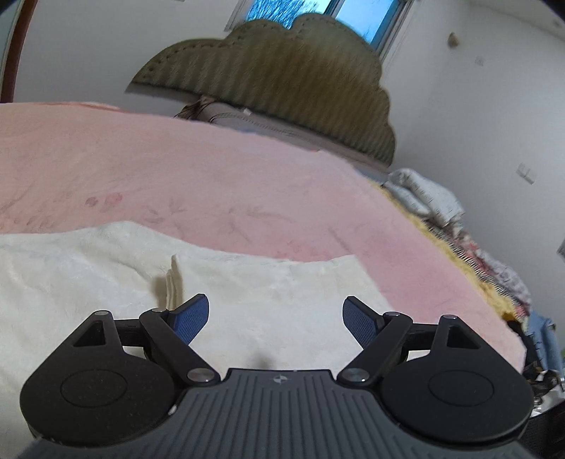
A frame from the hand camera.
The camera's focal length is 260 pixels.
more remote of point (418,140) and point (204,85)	point (418,140)
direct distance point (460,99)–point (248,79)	1652 mm
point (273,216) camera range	406 mm
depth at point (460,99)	1536 mm
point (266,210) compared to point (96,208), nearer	point (96,208)
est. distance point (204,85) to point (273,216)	1123 mm
